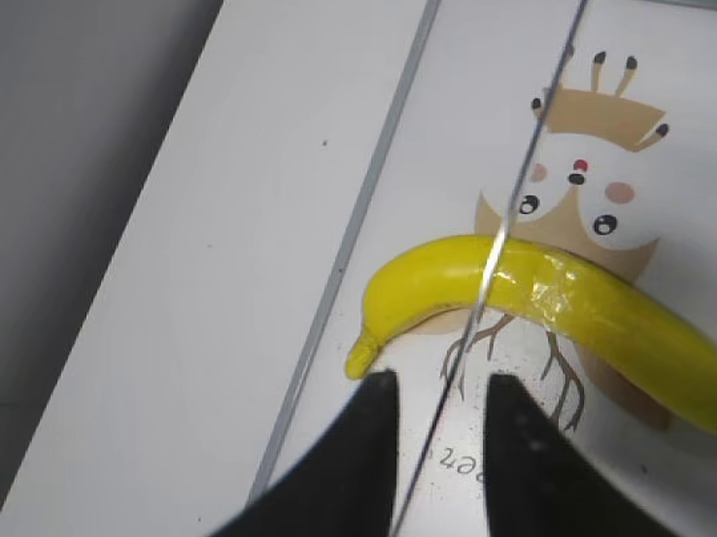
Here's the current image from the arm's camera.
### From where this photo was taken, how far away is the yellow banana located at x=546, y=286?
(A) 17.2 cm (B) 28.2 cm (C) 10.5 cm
(B)

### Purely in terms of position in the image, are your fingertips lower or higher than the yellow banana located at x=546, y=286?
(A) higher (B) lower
(B)

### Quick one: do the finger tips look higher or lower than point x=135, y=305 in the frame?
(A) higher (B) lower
(B)

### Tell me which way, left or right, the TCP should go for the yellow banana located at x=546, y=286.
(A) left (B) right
(B)

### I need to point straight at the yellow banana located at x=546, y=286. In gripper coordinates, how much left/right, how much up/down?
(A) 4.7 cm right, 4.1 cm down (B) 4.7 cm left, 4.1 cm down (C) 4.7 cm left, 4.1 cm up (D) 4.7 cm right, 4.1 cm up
(A)

